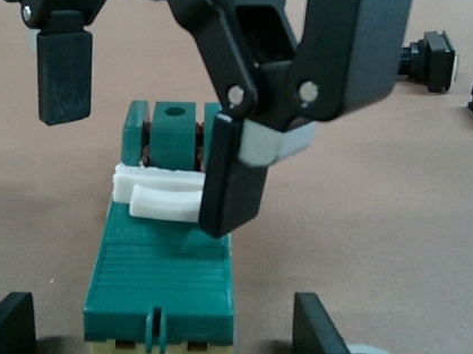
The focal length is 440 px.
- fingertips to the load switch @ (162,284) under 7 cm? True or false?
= true
